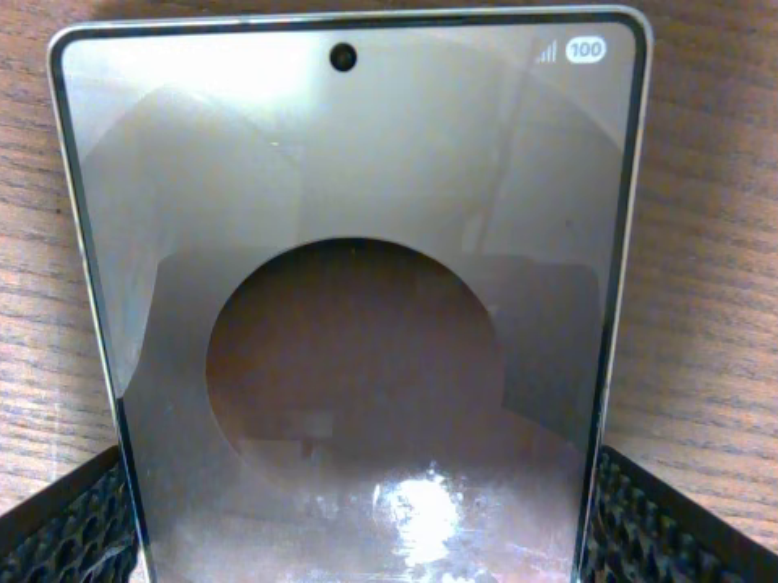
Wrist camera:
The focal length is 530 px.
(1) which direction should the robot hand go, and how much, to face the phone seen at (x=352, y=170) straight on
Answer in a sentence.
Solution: In the wrist camera view, aligning the jaws with the phone takes a move of 0.0 cm left and 5.4 cm up.
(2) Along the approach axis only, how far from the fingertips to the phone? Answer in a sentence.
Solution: Counting only the direction the gripper points, the phone is ahead of the jaw tips by 0.7 cm.
